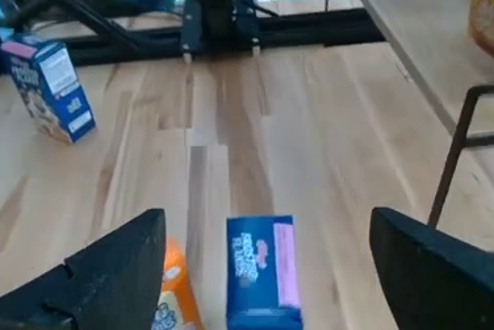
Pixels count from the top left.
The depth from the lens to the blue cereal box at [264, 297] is 22.5 centimeters.
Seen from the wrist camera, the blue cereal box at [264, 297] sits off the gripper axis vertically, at 9.5 centimeters down.
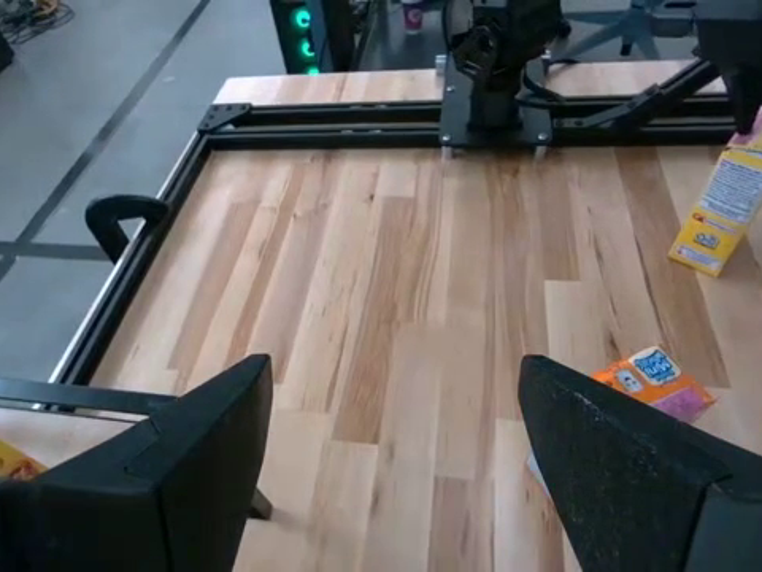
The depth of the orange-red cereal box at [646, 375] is 27.7 centimeters.
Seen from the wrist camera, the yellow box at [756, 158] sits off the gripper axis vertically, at 1.9 centimeters up.
